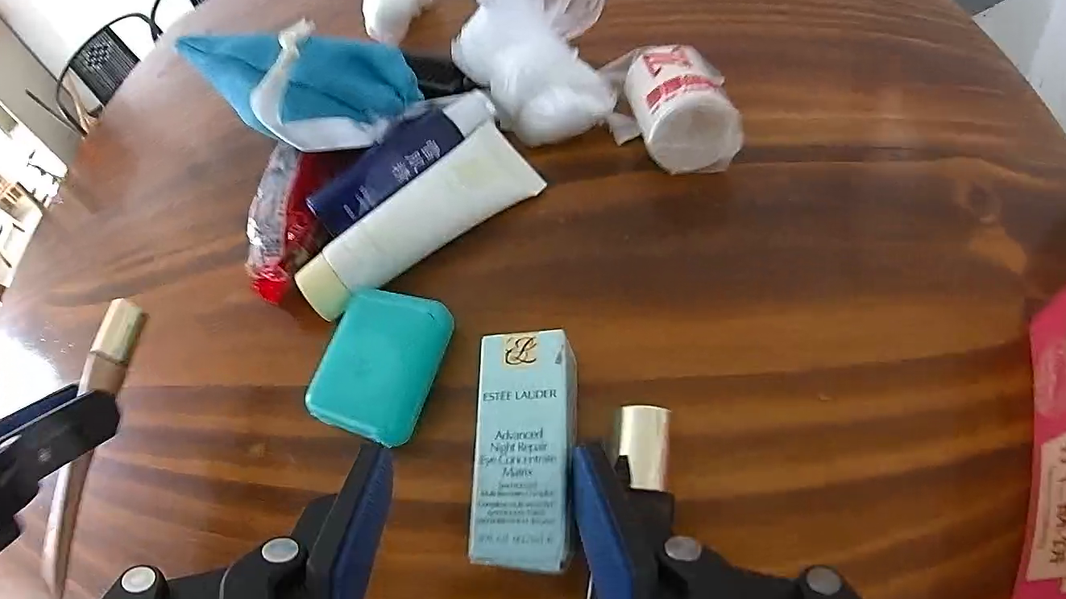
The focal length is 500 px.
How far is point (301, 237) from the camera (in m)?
0.198
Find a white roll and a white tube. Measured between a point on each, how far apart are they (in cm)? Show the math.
White roll: at (688, 121), depth ≈ 15.1 cm
White tube: at (473, 183), depth ≈ 18.4 cm
Offset across the image ≈ 7.7 cm
Depth offset = 18.4 - 15.1 = 3.3 cm
Total distance = √(offset across the image² + depth offset²) = √(7.7² + 3.3²) = 8.4 cm
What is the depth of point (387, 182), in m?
0.189
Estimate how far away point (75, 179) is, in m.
0.418
